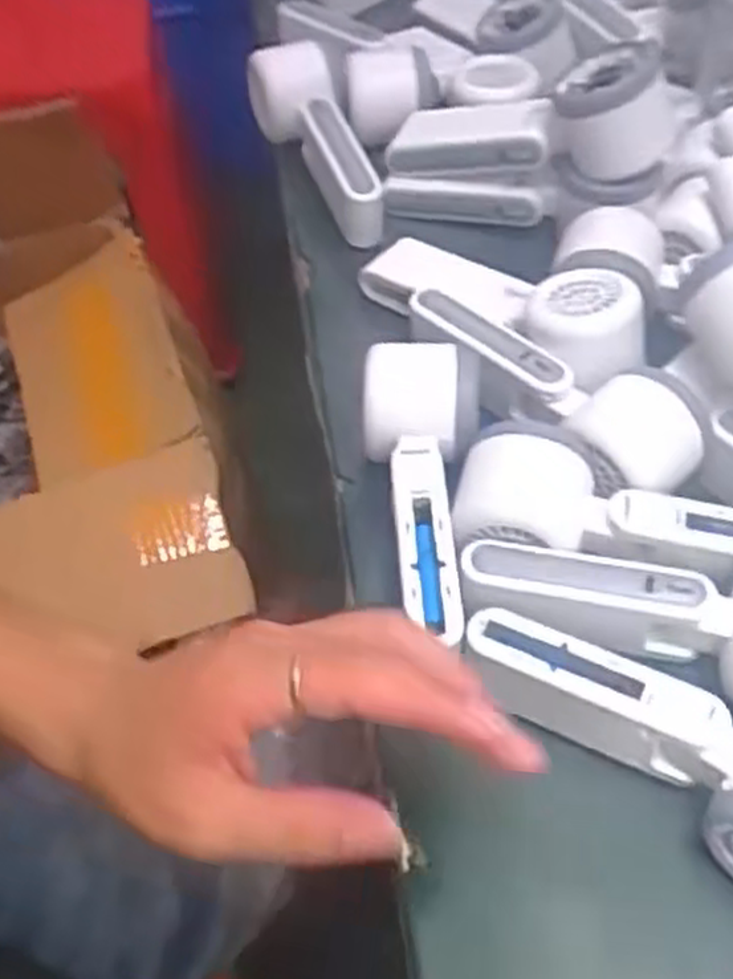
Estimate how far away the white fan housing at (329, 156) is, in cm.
62.5
